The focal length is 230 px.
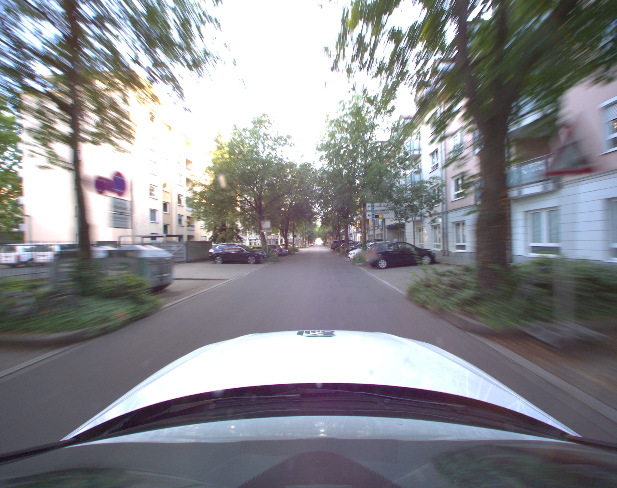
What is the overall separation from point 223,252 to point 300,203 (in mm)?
16024

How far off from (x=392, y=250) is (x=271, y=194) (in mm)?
14117

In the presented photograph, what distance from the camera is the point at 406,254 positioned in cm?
1303

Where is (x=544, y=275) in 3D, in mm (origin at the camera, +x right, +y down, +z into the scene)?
(4476, 626, 4466)

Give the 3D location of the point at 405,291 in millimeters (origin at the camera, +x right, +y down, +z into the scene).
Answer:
(2797, 1449, 7006)

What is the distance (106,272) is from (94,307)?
1339 millimetres

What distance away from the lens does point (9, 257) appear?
18.4 metres

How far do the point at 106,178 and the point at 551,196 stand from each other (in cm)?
1433

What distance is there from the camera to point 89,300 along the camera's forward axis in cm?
485

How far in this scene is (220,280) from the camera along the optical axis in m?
10.9

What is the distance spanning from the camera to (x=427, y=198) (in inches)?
521

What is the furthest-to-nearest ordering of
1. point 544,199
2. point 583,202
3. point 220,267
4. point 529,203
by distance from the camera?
point 220,267 → point 529,203 → point 544,199 → point 583,202

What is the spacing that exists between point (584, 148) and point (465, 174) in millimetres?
1722

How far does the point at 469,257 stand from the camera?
14.2 m

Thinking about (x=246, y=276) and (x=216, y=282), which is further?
(x=246, y=276)

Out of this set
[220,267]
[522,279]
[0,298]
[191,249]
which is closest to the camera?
[522,279]

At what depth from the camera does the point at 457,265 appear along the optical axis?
625 centimetres

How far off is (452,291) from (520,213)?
8.82 m

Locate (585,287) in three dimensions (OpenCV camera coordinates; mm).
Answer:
(4824, 774, 4083)

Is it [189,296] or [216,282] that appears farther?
[216,282]

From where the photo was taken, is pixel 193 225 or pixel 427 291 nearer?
pixel 427 291

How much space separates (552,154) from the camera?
299 centimetres

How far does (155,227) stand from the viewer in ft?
88.8
